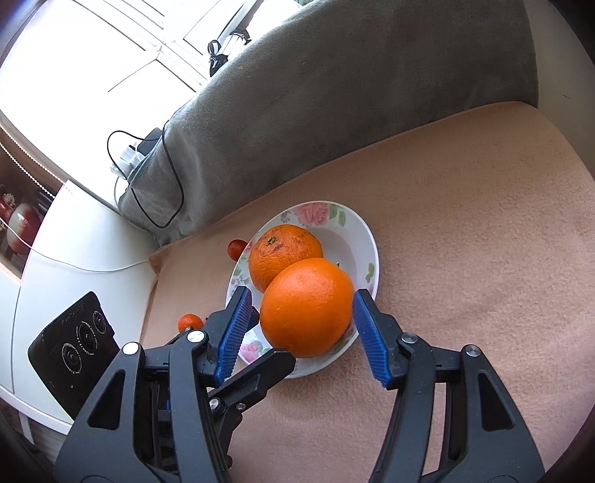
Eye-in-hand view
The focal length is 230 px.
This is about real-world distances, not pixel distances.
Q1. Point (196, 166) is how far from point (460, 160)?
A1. around 12.7 inches

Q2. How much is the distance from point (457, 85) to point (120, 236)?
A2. around 29.0 inches

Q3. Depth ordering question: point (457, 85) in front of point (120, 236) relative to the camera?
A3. yes

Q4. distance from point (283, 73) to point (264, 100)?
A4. around 1.5 inches

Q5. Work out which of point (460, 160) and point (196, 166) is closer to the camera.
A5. point (460, 160)

